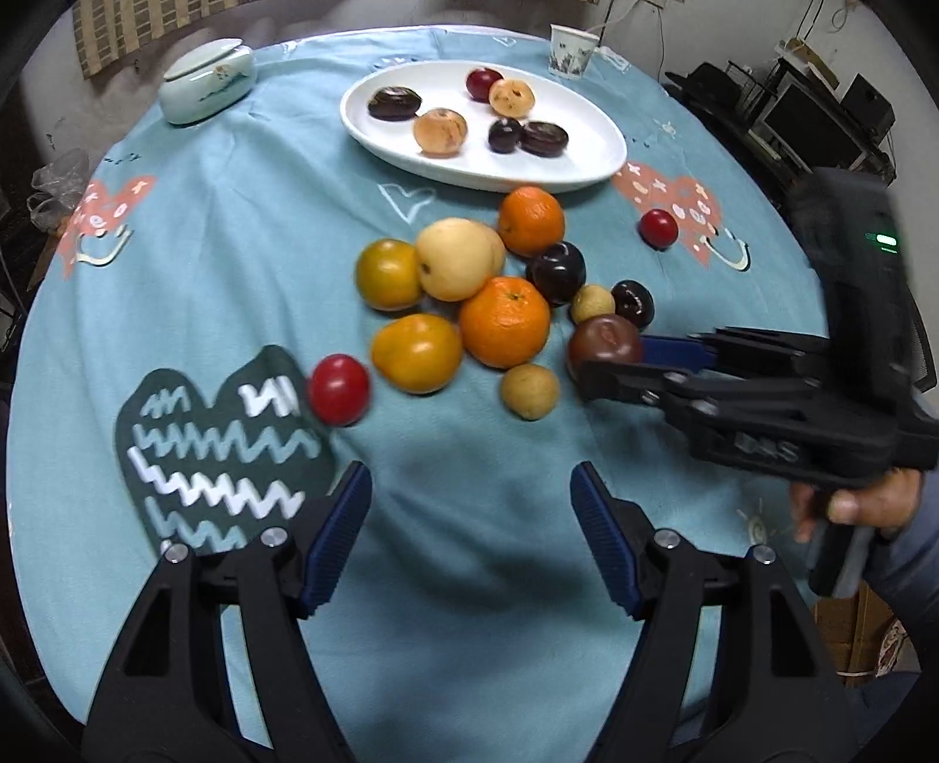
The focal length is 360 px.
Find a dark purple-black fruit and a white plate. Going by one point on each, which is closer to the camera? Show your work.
Dark purple-black fruit: at (558, 271), depth ≈ 16.4 cm
White plate: at (594, 155), depth ≈ 27.3 cm
Compare the depths: 16.4 < 27.3
Answer: dark purple-black fruit
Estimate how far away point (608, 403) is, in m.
0.19
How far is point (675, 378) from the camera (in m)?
0.12
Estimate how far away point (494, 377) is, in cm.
18.6
